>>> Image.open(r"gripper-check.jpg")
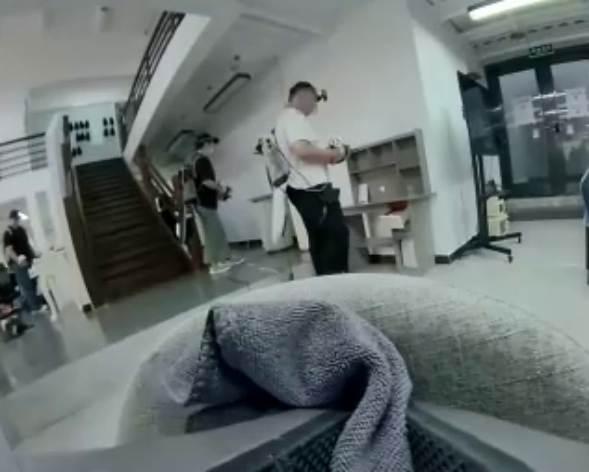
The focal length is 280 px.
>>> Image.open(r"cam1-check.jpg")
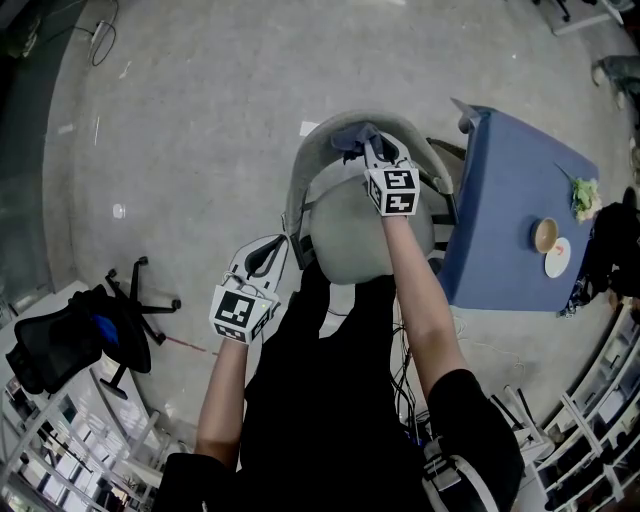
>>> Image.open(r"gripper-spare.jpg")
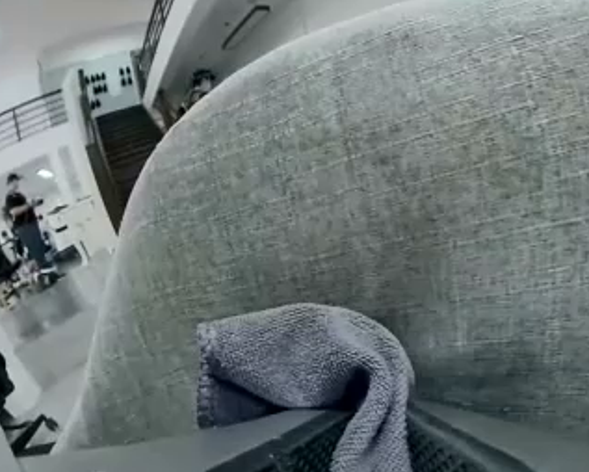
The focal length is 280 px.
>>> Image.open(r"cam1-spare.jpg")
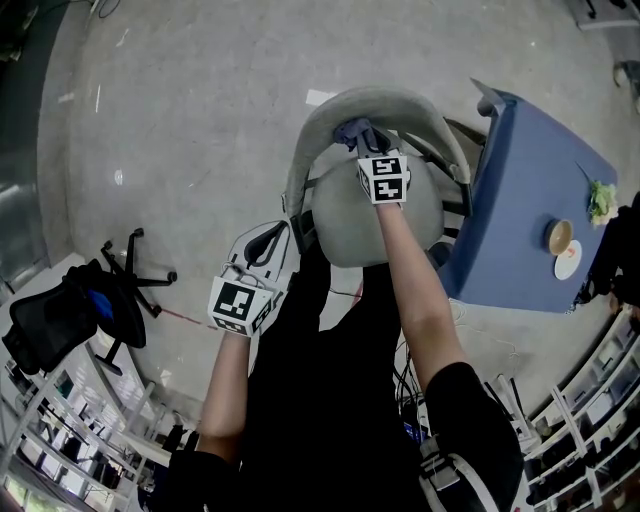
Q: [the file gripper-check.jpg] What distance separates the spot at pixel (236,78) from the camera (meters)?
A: 3.43 m.
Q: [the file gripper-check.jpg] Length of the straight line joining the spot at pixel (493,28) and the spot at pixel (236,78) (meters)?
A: 3.41 m.
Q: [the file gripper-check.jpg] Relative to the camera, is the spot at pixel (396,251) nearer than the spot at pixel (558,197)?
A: Yep.
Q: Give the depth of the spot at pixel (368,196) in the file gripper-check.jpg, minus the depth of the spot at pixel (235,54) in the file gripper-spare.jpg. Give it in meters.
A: -1.77 m.
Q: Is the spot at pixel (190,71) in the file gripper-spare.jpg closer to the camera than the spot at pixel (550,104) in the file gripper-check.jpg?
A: Nope.
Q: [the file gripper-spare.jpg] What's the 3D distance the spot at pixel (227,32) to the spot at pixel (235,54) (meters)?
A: 0.75 m.
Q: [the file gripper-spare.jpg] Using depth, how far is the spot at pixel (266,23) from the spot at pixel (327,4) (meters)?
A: 1.32 m.
